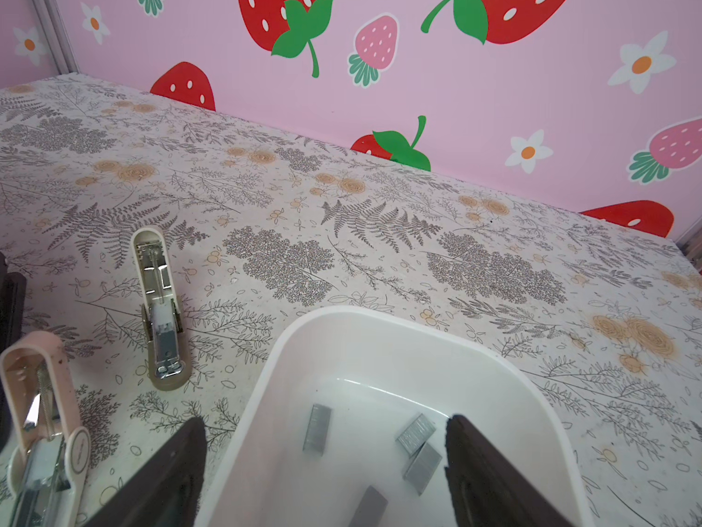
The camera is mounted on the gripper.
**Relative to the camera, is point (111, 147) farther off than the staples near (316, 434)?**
Yes

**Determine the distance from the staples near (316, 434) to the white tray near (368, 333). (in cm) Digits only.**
7

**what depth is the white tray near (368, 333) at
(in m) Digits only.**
0.21

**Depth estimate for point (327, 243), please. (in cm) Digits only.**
36

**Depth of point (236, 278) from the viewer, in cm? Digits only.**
30

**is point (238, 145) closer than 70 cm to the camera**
Yes

